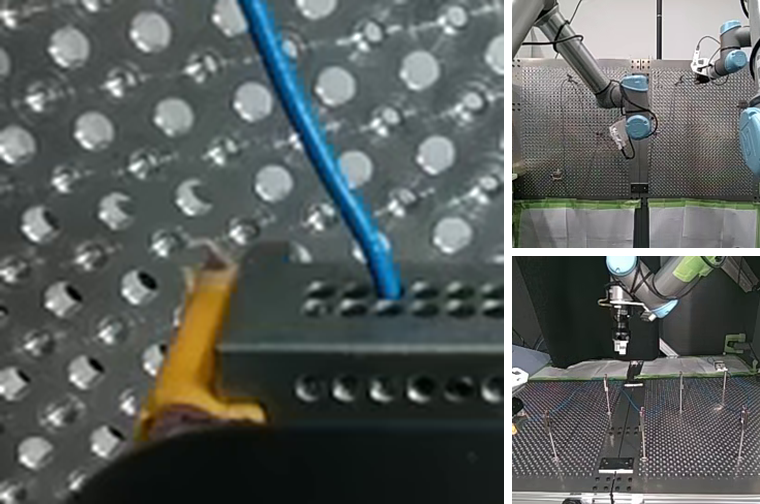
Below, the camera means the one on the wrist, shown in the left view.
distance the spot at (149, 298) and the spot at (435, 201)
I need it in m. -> 0.08 meters
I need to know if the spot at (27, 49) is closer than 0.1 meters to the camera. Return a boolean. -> false
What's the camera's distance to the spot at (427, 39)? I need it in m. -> 0.25 meters
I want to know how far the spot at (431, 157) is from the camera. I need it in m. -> 0.26 meters
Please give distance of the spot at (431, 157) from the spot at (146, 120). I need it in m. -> 0.07 meters
